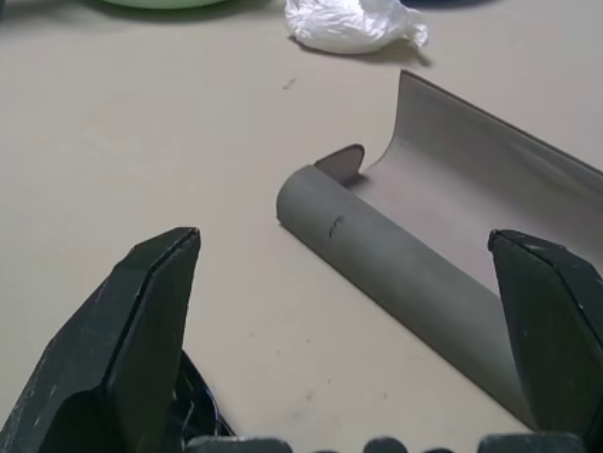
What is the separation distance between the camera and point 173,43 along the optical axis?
0.379 meters

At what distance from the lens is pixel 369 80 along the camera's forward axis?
1.194 ft

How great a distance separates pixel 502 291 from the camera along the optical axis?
0.121m

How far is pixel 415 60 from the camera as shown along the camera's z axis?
1.271 feet

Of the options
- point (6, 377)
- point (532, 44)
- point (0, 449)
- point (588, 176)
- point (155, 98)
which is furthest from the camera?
point (532, 44)

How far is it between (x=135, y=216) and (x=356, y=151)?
4.35 inches

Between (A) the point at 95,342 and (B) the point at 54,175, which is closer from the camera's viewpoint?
(A) the point at 95,342

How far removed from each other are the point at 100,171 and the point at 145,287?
0.659 ft

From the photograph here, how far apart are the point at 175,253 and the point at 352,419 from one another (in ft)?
0.384

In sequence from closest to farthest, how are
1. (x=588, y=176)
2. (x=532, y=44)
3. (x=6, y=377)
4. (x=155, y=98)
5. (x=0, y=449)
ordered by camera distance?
(x=0, y=449), (x=6, y=377), (x=588, y=176), (x=155, y=98), (x=532, y=44)

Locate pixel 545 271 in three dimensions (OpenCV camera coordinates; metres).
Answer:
(0.044, 0.008, 0.104)

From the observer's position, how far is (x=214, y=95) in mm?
336

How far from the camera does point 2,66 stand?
34.1cm

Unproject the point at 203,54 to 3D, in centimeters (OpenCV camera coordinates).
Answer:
(-6.6, -11.5, 37.1)

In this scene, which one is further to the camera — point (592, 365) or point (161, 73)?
point (161, 73)

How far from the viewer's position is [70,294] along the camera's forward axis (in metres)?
0.226

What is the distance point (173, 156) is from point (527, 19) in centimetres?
32.0

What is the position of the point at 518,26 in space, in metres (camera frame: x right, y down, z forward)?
(0.169, -0.157, 0.436)

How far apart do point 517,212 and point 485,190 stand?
0.059 ft

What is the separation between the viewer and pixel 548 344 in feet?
0.328

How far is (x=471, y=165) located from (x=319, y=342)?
121 mm

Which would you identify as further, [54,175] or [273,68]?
[273,68]

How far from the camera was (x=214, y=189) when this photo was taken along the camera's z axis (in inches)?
10.91
